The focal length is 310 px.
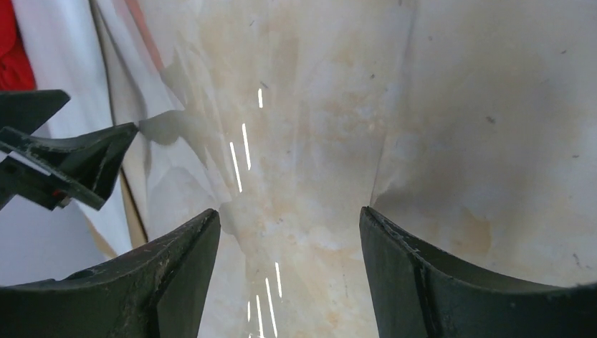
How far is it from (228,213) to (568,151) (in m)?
0.21

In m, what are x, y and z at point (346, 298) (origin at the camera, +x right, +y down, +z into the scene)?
(0.029, 0.077, 0.185)

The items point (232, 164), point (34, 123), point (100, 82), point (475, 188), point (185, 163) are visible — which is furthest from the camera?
point (100, 82)

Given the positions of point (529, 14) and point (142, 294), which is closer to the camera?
point (142, 294)

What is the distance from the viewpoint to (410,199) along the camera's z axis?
13.7cm

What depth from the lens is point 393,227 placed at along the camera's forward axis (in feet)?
0.37

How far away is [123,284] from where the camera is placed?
0.213 feet

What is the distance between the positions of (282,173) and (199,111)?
8.5cm

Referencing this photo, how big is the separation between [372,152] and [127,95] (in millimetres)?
262

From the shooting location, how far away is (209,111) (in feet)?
0.71

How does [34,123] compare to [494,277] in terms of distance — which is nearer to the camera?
[494,277]

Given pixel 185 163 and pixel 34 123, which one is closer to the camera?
pixel 185 163

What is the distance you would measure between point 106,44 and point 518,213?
35.2 centimetres

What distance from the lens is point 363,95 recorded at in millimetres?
137

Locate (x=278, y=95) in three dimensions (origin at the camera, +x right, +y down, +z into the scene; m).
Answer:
(-0.011, -0.040, 0.170)

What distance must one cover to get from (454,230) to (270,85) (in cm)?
11.6

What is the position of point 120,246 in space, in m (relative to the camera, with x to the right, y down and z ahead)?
(-0.279, 0.121, 0.481)

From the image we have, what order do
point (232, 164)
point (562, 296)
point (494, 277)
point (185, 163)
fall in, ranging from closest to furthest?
point (562, 296) → point (494, 277) → point (232, 164) → point (185, 163)

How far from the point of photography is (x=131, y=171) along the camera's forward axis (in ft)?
1.18

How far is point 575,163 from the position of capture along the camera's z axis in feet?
0.32

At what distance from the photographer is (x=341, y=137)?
0.15 meters

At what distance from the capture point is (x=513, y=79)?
10.0 centimetres

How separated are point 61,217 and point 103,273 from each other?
68.8 cm
